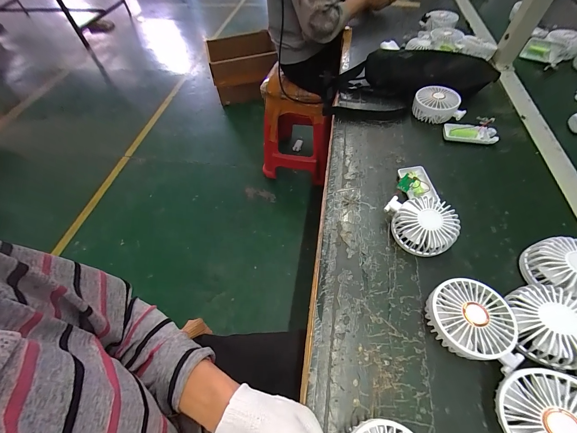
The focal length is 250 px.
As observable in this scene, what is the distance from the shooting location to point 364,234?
1.334ft

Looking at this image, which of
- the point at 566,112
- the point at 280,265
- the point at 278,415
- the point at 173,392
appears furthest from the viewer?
the point at 280,265

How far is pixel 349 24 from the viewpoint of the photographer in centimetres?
86.6

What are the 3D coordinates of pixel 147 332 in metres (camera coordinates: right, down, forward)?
(-0.171, 0.141, 0.304)

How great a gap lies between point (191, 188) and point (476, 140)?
1.50m

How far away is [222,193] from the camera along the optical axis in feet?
5.07

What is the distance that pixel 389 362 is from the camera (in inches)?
12.00

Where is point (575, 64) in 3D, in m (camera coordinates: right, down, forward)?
(0.785, -0.417, 0.685)

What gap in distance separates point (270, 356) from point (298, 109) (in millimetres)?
1038

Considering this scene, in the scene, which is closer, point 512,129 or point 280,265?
point 512,129

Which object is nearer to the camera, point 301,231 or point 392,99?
point 392,99

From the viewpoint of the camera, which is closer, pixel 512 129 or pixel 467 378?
pixel 467 378

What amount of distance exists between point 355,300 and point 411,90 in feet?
1.72

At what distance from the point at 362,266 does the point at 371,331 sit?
9.0 cm

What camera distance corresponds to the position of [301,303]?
1086mm

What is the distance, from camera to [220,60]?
1.97 metres

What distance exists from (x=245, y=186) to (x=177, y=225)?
0.48m

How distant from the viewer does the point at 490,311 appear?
294 millimetres

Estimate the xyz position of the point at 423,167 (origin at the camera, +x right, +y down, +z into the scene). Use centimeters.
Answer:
(25.1, -9.1, 46.4)

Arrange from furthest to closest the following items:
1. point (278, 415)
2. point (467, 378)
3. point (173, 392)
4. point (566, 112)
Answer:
1. point (566, 112)
2. point (467, 378)
3. point (173, 392)
4. point (278, 415)

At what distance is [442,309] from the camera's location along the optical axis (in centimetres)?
29.9

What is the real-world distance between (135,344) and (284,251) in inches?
38.33

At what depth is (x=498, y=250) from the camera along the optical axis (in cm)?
37.6
